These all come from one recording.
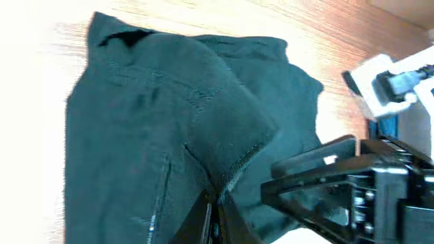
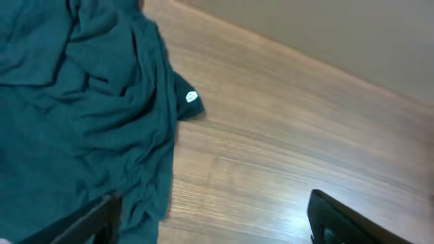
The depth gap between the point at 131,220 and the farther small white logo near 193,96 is 8.5 cm.
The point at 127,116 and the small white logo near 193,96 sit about 11.8 cm from each other.
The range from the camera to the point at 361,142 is 46.1 cm.
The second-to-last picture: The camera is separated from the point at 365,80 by 14.7 cm.
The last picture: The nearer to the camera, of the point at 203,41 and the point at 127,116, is the point at 127,116.
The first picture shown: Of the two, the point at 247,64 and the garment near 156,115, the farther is the point at 247,64.
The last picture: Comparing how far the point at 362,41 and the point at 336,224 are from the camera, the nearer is the point at 336,224.
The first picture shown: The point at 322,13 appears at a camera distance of 44.3 cm.
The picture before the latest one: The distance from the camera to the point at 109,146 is 24.4 cm.
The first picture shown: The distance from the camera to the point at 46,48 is 22.8 cm.
